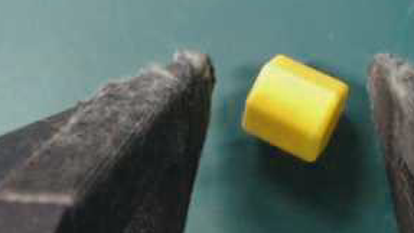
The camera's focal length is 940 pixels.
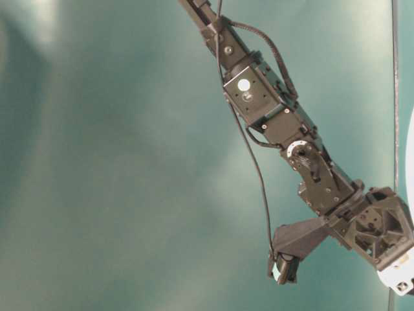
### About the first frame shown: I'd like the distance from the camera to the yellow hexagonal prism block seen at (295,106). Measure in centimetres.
16.2

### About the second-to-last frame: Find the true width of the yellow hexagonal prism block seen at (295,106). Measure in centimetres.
1.7

